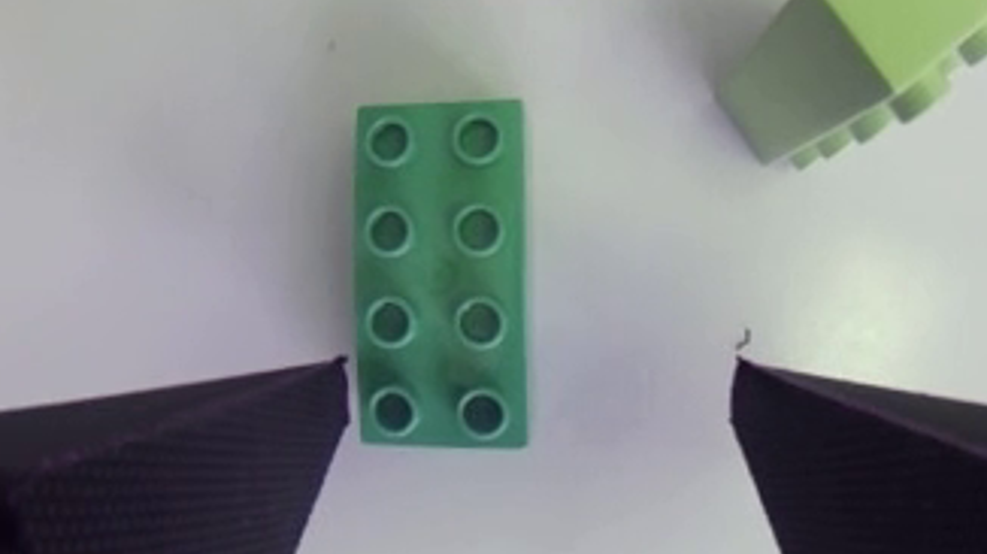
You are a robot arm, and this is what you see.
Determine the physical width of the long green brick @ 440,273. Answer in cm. Just about 3.1 cm.
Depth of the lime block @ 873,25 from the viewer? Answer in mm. Roughly 78 mm from the viewpoint.
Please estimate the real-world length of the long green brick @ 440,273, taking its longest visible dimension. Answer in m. I make the long green brick @ 440,273 about 0.061 m.
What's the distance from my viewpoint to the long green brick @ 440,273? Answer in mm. It's 119 mm away.
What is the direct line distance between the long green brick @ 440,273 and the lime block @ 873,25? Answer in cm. Looks like 8.0 cm.
